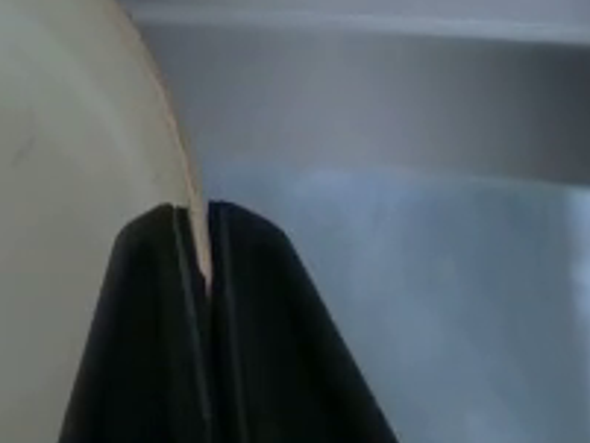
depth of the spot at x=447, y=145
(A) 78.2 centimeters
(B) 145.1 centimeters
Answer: A
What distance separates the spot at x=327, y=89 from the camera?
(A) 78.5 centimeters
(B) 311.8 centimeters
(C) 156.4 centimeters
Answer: A
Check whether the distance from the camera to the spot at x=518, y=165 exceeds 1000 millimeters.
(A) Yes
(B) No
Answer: B
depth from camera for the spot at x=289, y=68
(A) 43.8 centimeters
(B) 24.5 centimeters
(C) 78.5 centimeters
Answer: C
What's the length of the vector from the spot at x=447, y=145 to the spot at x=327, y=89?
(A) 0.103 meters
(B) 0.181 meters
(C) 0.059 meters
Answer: A
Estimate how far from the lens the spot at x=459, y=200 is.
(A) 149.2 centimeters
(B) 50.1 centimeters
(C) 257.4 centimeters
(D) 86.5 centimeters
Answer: D
